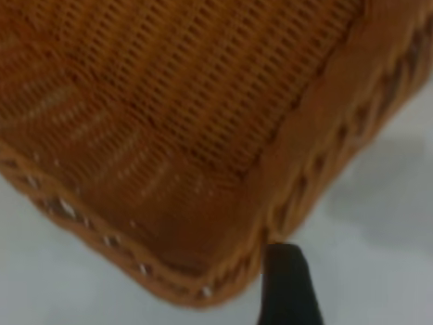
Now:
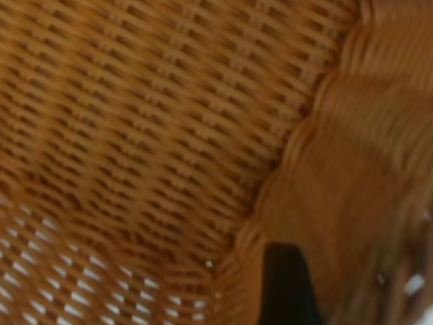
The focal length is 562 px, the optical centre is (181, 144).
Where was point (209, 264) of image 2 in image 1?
[237, 176]
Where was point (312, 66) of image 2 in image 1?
[327, 42]
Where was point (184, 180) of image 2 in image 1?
[228, 114]
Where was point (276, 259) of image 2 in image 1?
on the gripper
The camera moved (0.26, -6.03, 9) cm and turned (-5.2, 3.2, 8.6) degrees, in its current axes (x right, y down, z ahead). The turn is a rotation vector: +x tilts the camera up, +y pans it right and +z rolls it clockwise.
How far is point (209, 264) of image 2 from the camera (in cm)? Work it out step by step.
In image 1: (237, 176)
Lens distortion: small
With the camera's turn undone = (237, 176) rotated by (5.2, -3.2, -8.6) degrees = (206, 119)
Shift in y = 119 - 264 = -145 px
Pixels from centre = 119 - 144 = -25 px
Depth = (focal length * move down - pixels from centre * move ahead) / shift = (562 * (-6.03) - (-25) * 9) / (-145) = (-3388.86 - (-225)) / (-145) = -3163.86 / (-145) = 21.8 cm
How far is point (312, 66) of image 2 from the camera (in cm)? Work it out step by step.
In image 1: (327, 42)
Lens distortion: small
With the camera's turn undone = (327, 42) rotated by (5.2, -3.2, -8.6) degrees = (276, -29)
Shift in y = -29 - 66 = -95 px
Pixels from centre = -29 - 144 = -173 px
Depth = (focal length * move down - pixels from centre * move ahead) / shift = (562 * (-6.03) - (-173) * 9) / (-95) = (-3388.86 - (-1557)) / (-95) = -1831.86 / (-95) = 19.3 cm
